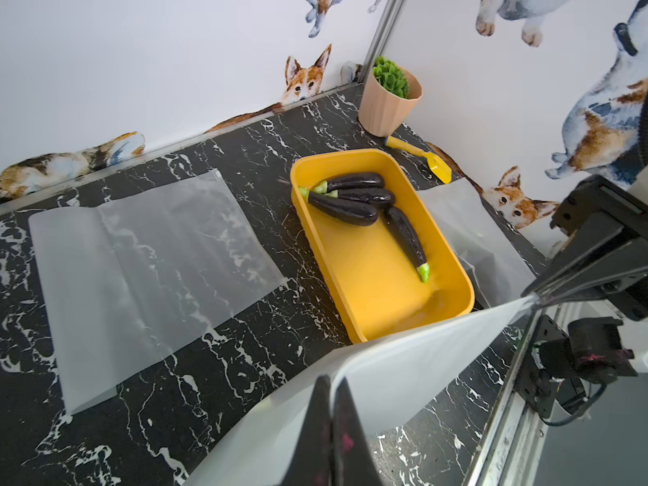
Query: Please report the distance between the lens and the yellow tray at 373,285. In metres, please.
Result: 0.500m.
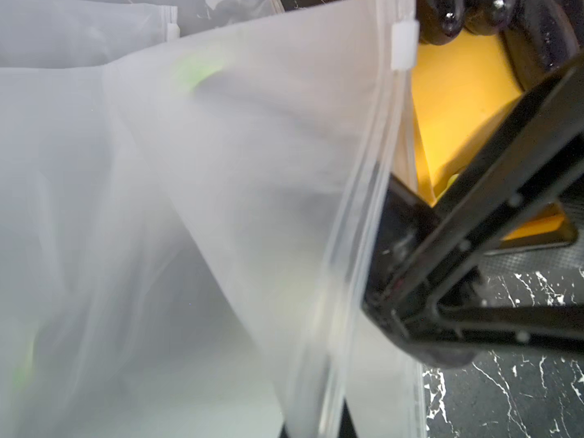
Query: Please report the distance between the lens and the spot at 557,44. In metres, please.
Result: 0.201m.
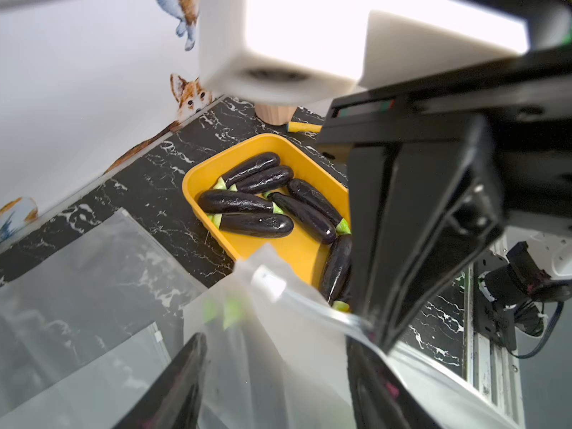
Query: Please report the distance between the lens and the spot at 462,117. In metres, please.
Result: 0.073m.
